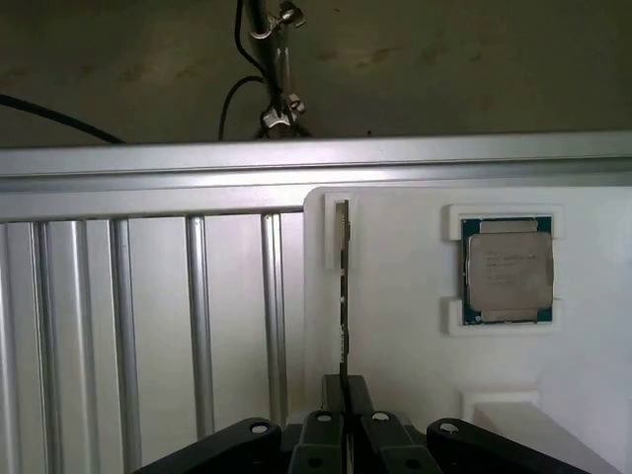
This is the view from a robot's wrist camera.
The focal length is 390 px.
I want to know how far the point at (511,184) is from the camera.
206 mm.

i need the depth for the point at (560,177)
209 mm.

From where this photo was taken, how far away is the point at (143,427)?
203 mm.

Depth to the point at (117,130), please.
1033 mm.

